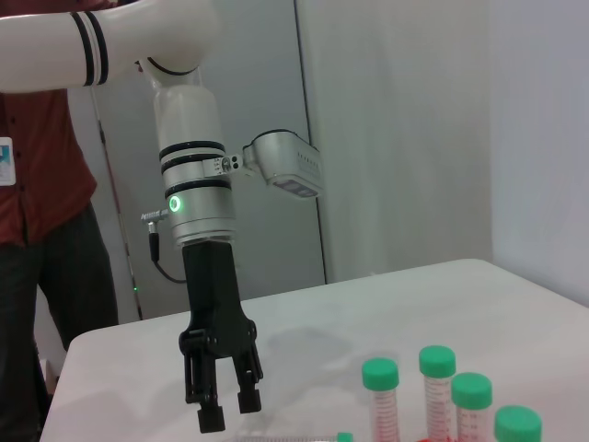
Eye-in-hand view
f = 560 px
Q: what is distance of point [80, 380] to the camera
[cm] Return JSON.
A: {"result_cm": 61.9}
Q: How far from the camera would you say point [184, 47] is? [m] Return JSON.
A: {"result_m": 0.505}
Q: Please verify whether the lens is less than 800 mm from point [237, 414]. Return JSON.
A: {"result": true}
